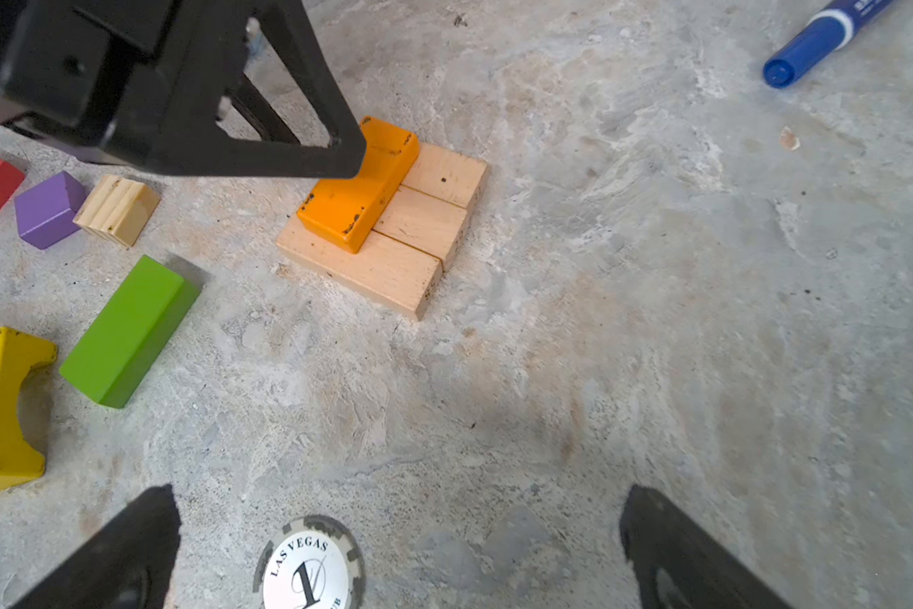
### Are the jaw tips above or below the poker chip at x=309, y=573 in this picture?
above

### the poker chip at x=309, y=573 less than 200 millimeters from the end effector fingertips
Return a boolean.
true

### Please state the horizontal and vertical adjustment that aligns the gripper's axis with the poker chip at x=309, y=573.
left 29 millimeters and down 85 millimeters

